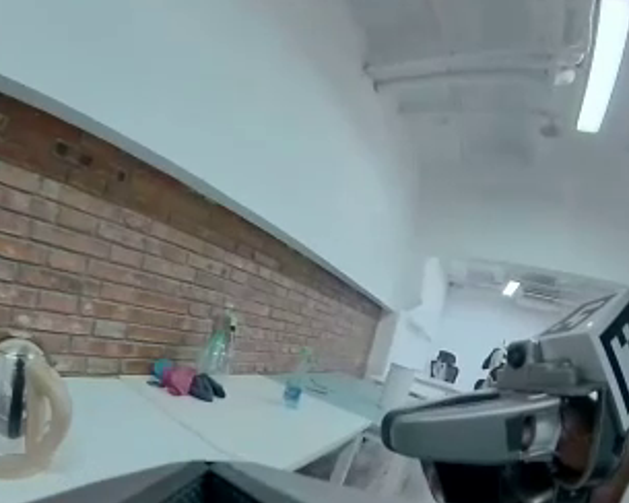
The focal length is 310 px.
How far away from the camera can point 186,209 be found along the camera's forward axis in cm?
105.8

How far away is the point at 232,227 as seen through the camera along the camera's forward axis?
1.28m

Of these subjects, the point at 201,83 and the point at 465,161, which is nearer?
the point at 201,83

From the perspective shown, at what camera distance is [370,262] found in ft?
8.16

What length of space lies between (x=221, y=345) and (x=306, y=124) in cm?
109.9

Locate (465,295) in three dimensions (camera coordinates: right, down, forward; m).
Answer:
(2.923, 0.774, 6.106)

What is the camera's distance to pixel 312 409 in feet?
3.77

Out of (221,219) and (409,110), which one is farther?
(409,110)

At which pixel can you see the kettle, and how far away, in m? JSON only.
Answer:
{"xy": [13, 403], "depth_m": 0.253}

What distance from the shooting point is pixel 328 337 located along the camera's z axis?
231.7 cm

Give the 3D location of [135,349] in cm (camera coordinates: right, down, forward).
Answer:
(-57.9, 32.0, 86.9)

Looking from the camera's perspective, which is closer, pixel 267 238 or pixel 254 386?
pixel 254 386

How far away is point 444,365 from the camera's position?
4950 mm

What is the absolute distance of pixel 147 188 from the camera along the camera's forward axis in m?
0.91

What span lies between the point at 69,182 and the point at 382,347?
10.883ft

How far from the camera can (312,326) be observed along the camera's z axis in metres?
2.05

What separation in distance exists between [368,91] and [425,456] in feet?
8.25

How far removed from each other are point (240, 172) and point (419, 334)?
4.55 meters
